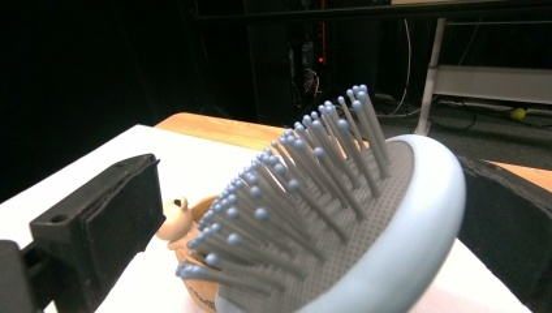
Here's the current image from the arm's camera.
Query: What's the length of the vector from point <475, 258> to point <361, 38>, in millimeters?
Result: 1507
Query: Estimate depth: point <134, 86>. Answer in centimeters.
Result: 126.4
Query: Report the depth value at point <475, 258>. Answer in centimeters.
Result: 23.1
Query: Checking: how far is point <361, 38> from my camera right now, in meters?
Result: 1.522
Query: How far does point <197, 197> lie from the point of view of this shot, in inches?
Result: 13.6
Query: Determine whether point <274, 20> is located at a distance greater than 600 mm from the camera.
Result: Yes.
